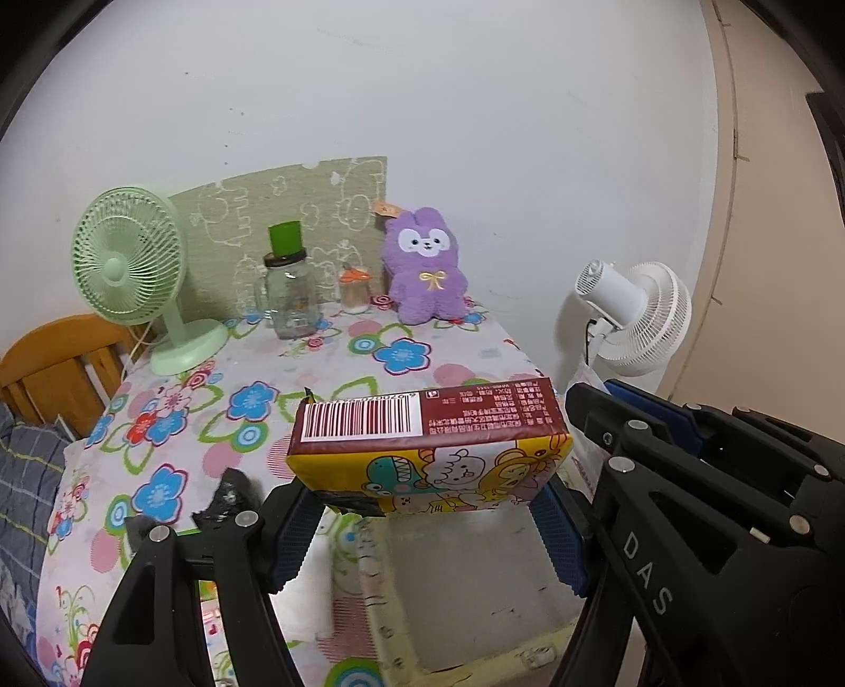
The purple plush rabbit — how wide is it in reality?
123 mm
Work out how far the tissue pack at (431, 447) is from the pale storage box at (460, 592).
192 mm
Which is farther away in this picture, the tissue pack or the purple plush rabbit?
the purple plush rabbit
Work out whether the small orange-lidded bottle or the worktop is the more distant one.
the small orange-lidded bottle
